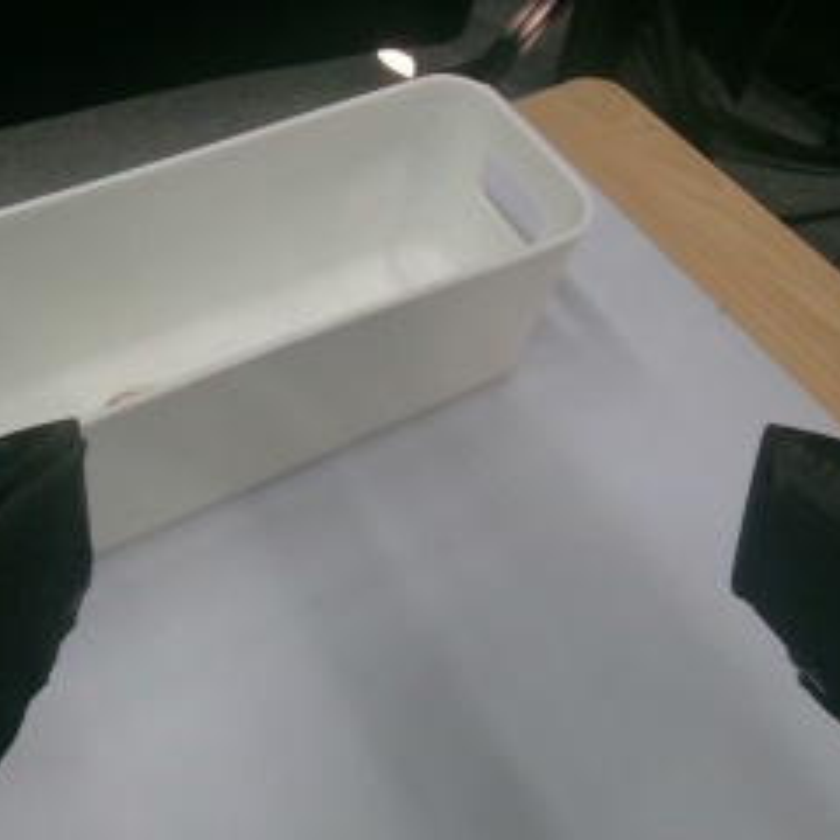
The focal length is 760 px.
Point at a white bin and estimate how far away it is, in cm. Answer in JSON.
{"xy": [288, 285], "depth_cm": 35.5}
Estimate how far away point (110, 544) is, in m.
0.28
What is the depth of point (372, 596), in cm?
28.9
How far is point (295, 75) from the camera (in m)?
1.53
